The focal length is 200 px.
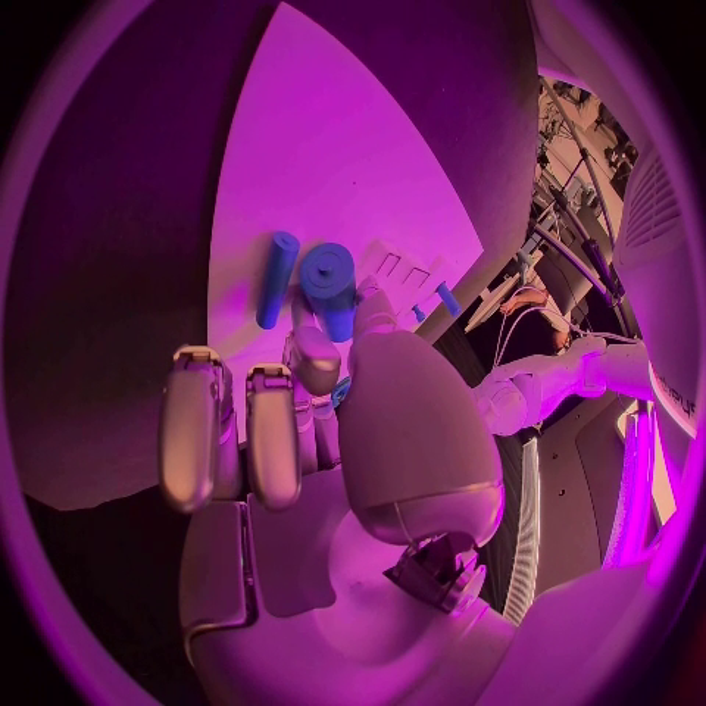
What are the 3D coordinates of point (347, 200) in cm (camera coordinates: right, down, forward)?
(0.0, -7.0, 10.1)

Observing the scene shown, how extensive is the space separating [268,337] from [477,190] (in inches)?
9.49

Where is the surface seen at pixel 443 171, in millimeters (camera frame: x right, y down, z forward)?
(74, -113, 118)

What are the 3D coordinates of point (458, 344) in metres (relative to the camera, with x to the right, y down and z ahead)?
(1.235, -0.068, 2.016)

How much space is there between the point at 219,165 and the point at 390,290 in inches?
5.92

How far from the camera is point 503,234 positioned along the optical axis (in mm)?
305

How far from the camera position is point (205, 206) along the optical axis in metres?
0.063

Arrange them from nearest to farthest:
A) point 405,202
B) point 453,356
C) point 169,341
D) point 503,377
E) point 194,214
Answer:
point 194,214 < point 169,341 < point 405,202 < point 503,377 < point 453,356

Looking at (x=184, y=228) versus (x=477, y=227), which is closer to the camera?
(x=184, y=228)

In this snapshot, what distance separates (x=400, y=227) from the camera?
0.466ft

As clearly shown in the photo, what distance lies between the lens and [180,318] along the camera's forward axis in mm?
91

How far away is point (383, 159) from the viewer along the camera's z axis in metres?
0.091

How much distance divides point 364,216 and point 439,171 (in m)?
0.071

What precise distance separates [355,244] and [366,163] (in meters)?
0.048

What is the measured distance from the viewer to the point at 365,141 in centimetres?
7.8

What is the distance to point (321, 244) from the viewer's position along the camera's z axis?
0.109m

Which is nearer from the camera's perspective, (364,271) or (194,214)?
(194,214)

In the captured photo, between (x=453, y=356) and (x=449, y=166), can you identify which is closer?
(x=449, y=166)

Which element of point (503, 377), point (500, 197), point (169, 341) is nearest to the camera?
point (169, 341)

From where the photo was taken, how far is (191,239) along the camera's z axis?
0.225 feet

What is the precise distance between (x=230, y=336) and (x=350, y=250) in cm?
9.8

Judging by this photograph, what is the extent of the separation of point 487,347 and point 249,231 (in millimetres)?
2810

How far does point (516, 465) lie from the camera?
1802 millimetres
